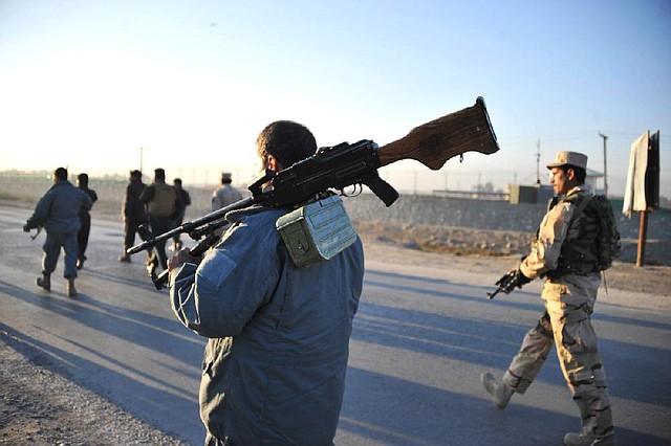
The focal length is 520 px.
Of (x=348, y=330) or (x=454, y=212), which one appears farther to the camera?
(x=454, y=212)

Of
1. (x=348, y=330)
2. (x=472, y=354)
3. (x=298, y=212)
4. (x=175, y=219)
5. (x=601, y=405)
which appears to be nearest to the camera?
(x=298, y=212)

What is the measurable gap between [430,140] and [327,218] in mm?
534

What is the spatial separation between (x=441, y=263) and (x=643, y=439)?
27.2 feet

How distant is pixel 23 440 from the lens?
3.18m

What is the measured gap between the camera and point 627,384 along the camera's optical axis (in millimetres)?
4453

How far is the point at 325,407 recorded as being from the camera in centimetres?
194

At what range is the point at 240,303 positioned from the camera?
1725 mm

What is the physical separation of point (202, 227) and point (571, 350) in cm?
253

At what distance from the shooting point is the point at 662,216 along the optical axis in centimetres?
2778

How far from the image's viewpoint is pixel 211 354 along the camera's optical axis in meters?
1.96

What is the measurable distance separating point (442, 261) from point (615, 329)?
6.17 metres

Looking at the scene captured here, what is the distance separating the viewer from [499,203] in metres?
30.9

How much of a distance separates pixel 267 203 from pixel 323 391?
73cm

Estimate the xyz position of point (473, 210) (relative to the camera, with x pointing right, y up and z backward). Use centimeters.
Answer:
(840, 73, -3172)

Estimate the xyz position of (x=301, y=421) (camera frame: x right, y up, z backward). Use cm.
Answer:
(-12, -72, -189)

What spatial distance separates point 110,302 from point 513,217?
26.1 m

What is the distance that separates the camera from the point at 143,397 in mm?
3928

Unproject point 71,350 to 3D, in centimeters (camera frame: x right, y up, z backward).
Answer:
(-249, -120, -491)

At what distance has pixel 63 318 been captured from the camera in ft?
19.6

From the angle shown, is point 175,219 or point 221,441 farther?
point 175,219

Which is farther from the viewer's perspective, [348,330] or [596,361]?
[596,361]

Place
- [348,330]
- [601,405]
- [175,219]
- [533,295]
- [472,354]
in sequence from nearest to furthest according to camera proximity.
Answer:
[348,330], [601,405], [472,354], [533,295], [175,219]
